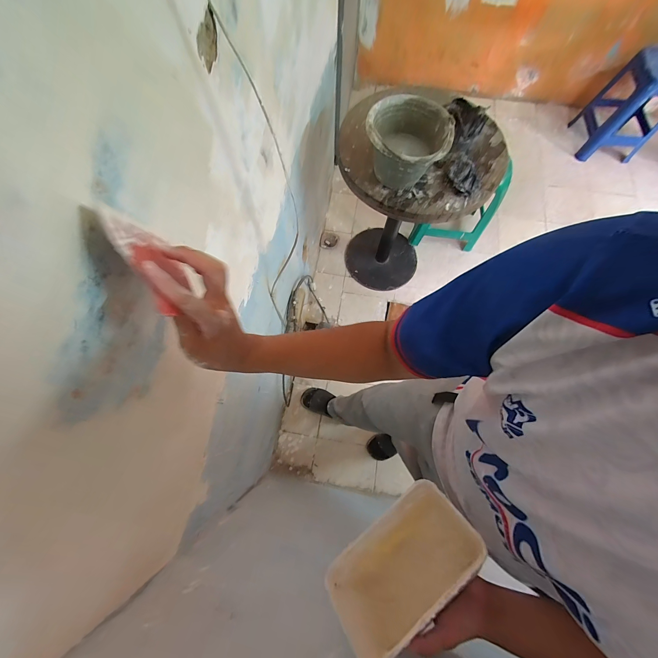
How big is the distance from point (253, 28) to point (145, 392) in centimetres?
64.9

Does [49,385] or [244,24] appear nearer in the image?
[49,385]

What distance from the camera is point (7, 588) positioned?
0.228 metres

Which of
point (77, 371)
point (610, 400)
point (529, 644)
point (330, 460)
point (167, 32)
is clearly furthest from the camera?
point (330, 460)

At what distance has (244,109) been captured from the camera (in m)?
0.498

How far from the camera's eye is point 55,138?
22.0 centimetres

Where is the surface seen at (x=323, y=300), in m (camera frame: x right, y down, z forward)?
(-0.033, -0.165, 1.628)

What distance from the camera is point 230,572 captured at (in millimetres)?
511

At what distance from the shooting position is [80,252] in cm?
25.2

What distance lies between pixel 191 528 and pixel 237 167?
0.696 meters

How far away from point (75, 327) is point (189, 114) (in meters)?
0.305

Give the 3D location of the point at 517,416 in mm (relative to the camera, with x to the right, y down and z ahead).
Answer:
(164, 76, 246)

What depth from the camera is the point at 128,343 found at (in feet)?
1.068

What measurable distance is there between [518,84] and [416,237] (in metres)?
1.453

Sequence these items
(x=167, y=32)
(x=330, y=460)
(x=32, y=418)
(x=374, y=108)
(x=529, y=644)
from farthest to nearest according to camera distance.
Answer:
(x=330, y=460) > (x=374, y=108) > (x=529, y=644) > (x=167, y=32) > (x=32, y=418)

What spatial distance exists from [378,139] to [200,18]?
52.9 centimetres

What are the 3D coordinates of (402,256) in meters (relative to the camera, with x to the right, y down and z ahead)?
(0.458, -0.454, 1.759)

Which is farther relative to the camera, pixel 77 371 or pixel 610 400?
pixel 77 371

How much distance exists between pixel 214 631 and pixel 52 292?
46.1 cm

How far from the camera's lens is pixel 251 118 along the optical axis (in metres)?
0.531

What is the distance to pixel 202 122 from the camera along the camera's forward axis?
393mm

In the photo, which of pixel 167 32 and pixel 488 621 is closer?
pixel 167 32

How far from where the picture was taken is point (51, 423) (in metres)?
0.245
